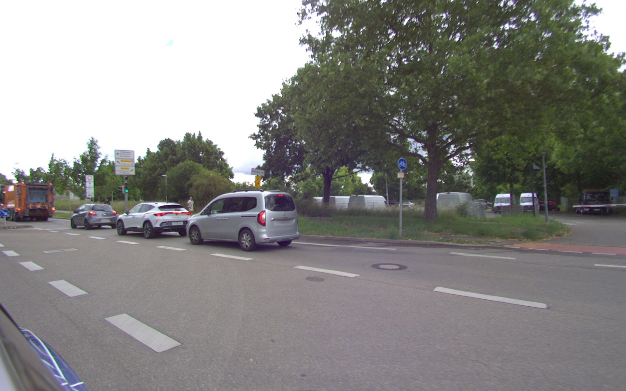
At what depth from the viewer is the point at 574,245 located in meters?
9.99

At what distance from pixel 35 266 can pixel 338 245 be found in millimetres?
8430

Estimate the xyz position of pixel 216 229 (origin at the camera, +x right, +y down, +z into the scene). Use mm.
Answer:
(-2976, 1113, 10539)

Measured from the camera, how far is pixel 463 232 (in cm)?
1290

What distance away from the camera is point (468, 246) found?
400 inches

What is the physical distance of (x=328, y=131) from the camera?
16653mm

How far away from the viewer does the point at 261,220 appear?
931cm

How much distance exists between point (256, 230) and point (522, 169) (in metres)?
24.6

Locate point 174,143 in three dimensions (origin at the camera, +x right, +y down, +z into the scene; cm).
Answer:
(-1812, -670, 4415)

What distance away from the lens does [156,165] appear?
4167 cm

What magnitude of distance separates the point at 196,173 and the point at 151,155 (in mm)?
17734

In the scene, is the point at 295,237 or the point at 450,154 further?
the point at 450,154

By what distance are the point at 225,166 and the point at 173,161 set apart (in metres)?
6.22

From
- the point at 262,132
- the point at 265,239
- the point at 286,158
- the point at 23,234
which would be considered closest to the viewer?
the point at 265,239

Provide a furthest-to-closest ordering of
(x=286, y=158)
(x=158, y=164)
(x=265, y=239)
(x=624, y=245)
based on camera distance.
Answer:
(x=158, y=164), (x=286, y=158), (x=624, y=245), (x=265, y=239)

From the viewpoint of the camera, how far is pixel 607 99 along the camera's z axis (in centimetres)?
1231

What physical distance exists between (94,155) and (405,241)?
3175cm

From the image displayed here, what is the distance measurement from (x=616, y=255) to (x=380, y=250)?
19.3ft

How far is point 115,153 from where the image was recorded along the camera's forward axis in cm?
2798

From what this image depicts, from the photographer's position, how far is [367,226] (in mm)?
16185

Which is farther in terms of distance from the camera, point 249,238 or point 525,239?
point 525,239

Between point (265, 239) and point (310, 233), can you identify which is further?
point (310, 233)

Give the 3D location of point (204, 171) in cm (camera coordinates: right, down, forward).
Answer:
(-1043, -225, 3272)
